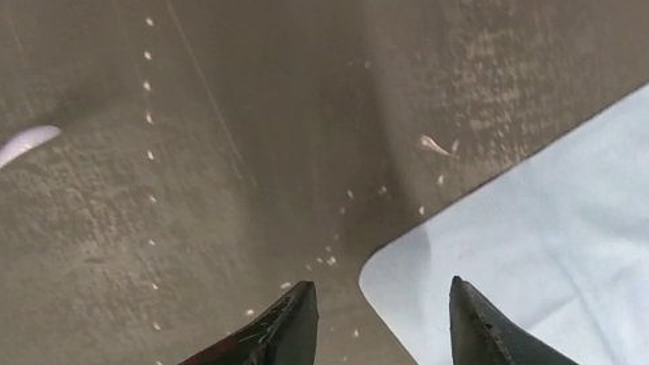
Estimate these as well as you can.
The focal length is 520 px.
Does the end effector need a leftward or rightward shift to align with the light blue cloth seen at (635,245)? Right, that's it.
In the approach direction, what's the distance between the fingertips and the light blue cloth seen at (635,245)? About 27 mm, forward only.
